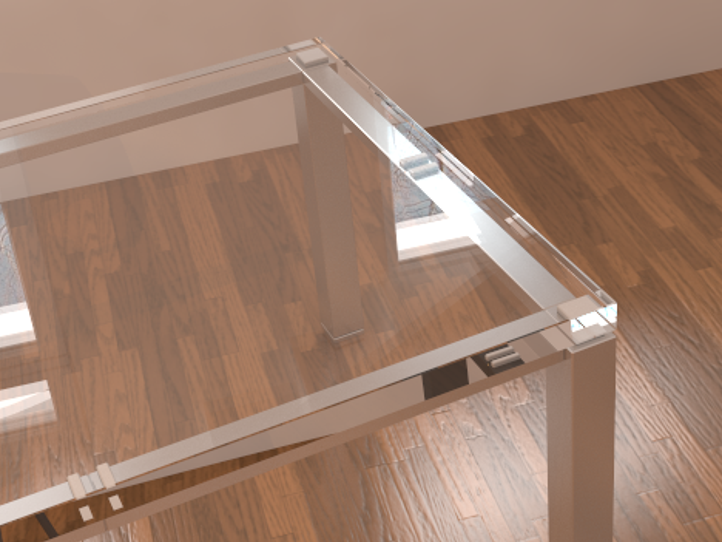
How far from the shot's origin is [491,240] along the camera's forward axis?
6.99ft

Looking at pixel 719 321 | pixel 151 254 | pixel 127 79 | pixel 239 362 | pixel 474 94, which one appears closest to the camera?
pixel 239 362

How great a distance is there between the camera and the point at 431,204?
2232mm

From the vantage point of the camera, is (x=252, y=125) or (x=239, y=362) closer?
(x=239, y=362)

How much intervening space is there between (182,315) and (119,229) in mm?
286

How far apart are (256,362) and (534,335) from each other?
0.39 m

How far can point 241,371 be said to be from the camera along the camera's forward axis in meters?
1.91

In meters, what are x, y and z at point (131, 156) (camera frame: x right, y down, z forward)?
(-0.41, -0.21, 2.45)

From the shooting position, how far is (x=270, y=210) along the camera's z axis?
2259 millimetres

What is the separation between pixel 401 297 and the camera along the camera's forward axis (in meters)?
2.03

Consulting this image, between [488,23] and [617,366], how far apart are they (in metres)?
1.26

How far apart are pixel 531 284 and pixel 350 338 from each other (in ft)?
0.94

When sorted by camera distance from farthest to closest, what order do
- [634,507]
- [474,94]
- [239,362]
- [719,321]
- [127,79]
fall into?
[474,94], [127,79], [719,321], [634,507], [239,362]

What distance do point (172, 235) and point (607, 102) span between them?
2.14 meters

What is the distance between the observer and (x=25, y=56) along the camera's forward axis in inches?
141

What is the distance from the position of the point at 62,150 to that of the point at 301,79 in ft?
1.58

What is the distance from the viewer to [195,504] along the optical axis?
2.79 metres

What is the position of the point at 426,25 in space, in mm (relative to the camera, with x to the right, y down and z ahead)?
(185, -692, 3827)

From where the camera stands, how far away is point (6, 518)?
5.62ft

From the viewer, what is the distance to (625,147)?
12.5ft

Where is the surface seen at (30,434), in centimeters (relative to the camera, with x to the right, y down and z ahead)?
(-44, 22, 184)

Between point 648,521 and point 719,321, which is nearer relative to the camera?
point 648,521

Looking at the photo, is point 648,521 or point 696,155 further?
point 696,155
